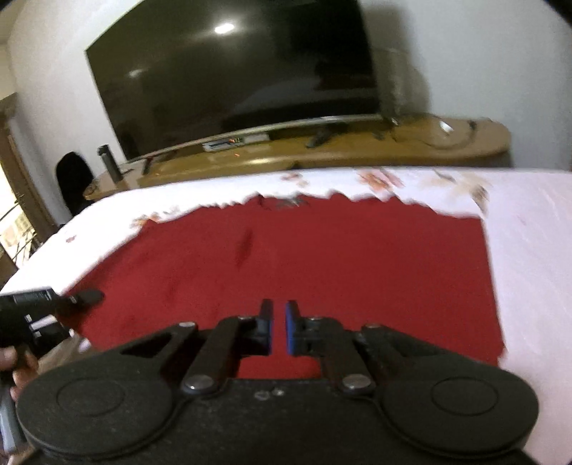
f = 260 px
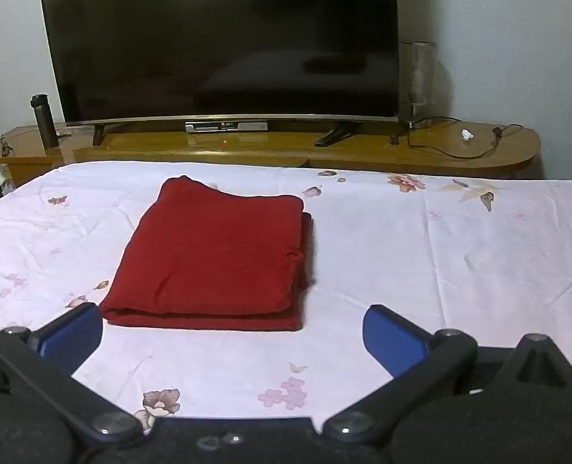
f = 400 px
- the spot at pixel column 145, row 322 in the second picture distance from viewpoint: 43.7 cm
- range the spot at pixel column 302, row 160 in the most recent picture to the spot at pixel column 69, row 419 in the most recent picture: 102.3 cm
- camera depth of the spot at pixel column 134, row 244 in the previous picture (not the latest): 36.7 cm
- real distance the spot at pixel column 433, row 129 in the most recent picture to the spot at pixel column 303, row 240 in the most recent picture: 82.8 cm
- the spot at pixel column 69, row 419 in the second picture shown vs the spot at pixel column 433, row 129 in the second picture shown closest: the spot at pixel column 69, row 419 in the second picture shown
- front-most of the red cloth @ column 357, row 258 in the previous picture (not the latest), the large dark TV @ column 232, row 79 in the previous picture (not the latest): the red cloth
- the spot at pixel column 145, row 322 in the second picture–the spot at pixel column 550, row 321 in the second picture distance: 47.4 cm
